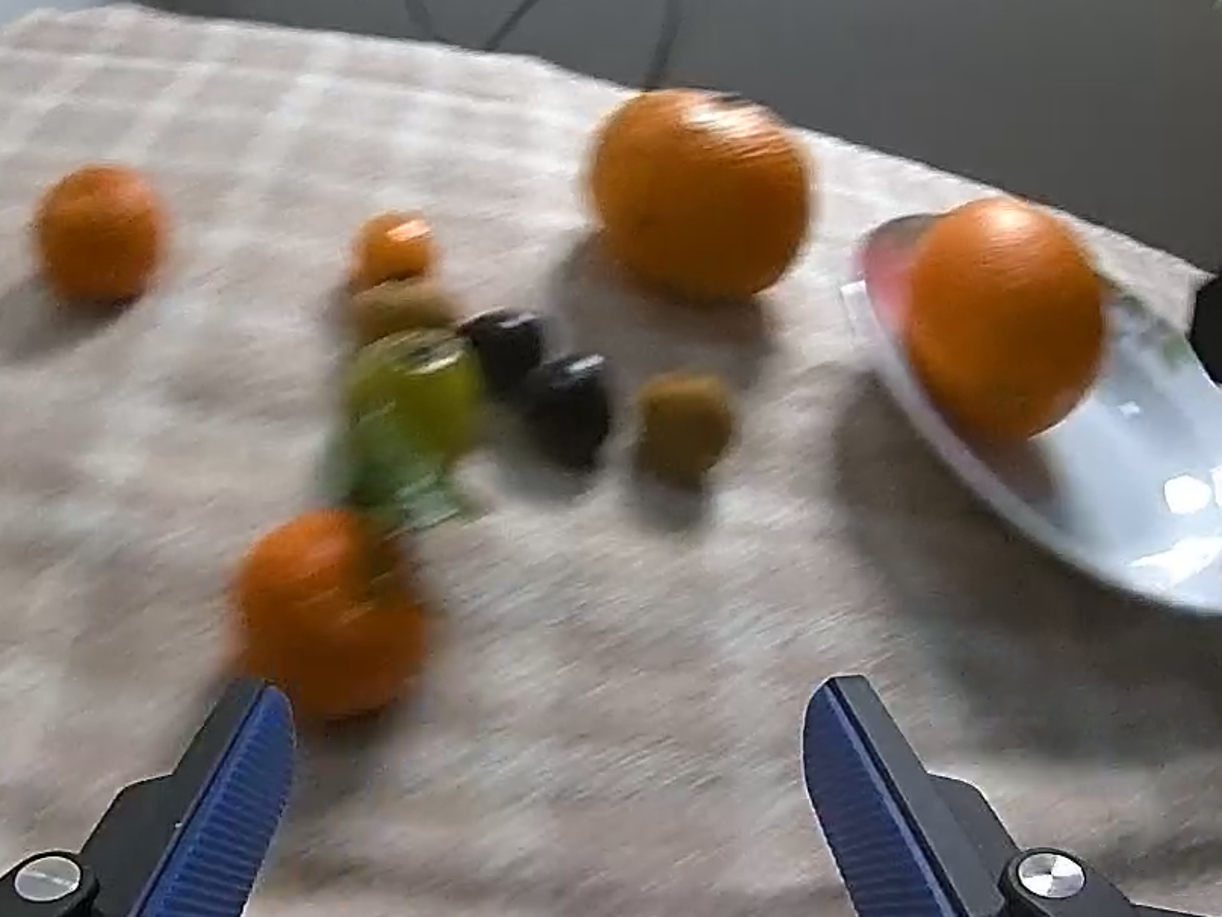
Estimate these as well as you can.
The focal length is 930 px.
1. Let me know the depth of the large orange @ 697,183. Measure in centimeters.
25.6 cm from the camera.
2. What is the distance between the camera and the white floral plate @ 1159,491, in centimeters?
27.0 cm.
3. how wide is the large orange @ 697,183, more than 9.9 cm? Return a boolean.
false
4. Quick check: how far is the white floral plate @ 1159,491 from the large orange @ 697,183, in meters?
That's roughly 0.190 m.
